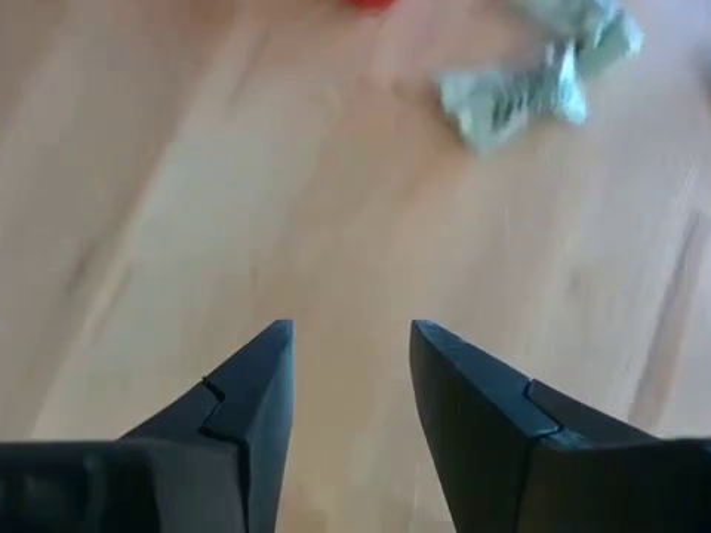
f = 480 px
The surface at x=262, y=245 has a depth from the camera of 15 centimeters.
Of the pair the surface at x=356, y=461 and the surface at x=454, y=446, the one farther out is the surface at x=356, y=461.
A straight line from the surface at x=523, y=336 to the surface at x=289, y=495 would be 9 centimeters long.
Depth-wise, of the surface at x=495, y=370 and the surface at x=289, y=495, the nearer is the surface at x=495, y=370.
